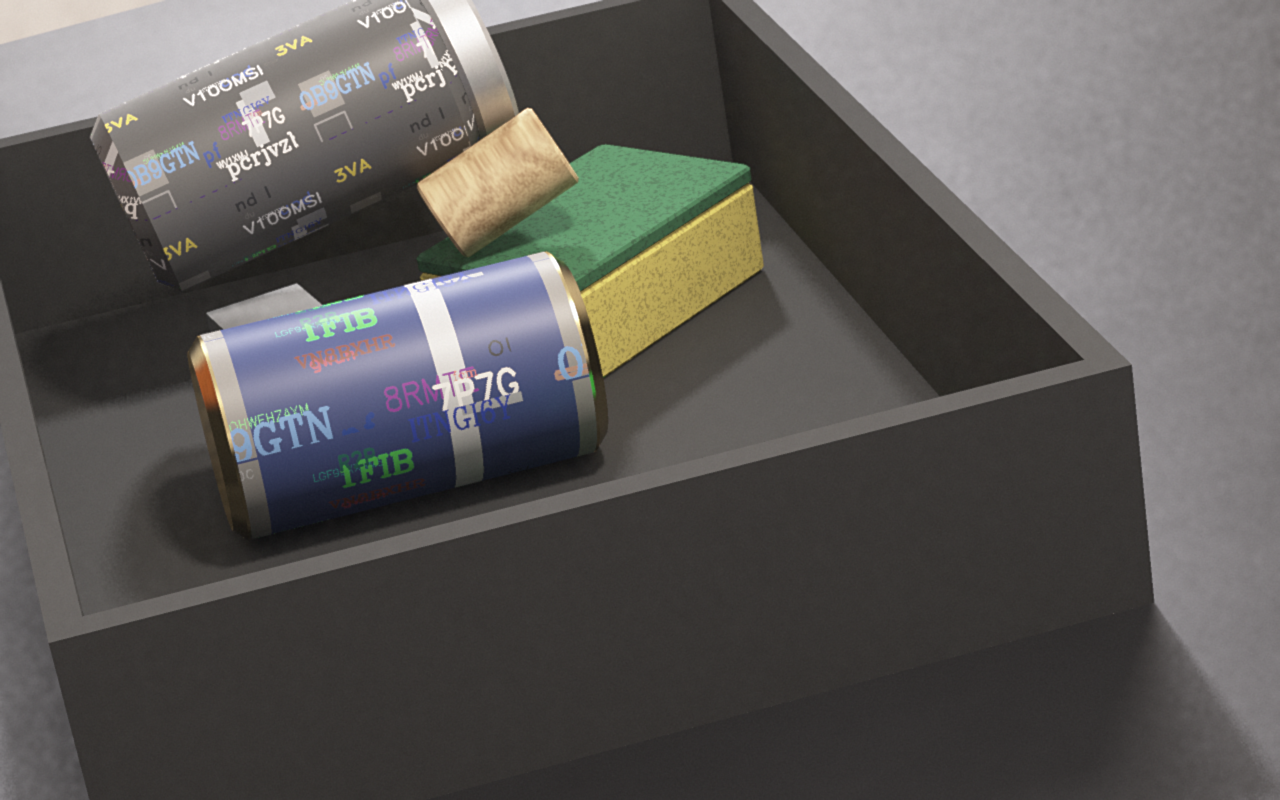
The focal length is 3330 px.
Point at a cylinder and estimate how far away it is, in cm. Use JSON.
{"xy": [497, 183], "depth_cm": 111.2}
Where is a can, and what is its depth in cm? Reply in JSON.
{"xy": [399, 394], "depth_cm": 102.4}
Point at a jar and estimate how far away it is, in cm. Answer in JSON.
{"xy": [300, 131], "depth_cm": 110.3}
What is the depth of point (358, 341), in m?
1.028
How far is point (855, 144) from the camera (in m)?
1.099
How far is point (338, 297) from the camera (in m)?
1.222
